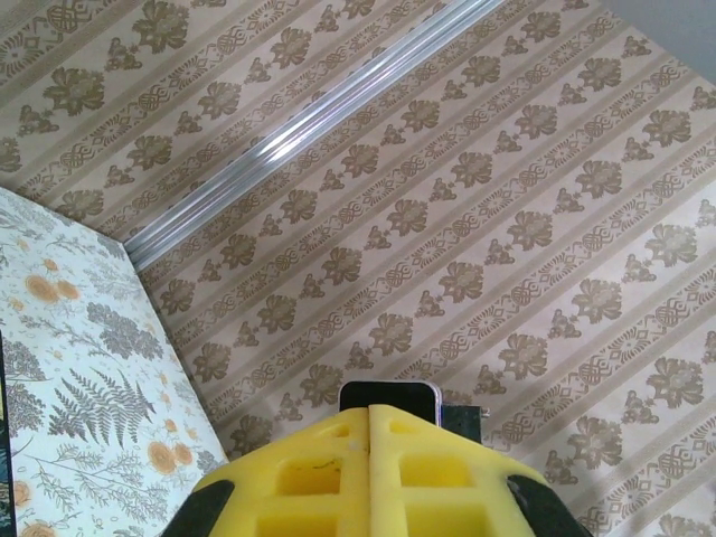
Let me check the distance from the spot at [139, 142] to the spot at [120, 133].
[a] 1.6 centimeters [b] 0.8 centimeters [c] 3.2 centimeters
[c] 3.2 centimeters
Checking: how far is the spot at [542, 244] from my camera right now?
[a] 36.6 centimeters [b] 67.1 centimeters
[b] 67.1 centimeters
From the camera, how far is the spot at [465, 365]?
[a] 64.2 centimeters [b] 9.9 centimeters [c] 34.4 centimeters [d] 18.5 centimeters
[a] 64.2 centimeters
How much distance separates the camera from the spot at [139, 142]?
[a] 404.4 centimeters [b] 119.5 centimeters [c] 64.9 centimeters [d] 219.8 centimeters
[c] 64.9 centimeters
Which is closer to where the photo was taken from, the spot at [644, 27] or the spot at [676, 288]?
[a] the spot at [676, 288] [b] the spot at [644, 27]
[a] the spot at [676, 288]
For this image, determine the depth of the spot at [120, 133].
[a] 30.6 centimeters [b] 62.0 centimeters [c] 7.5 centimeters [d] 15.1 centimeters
[b] 62.0 centimeters
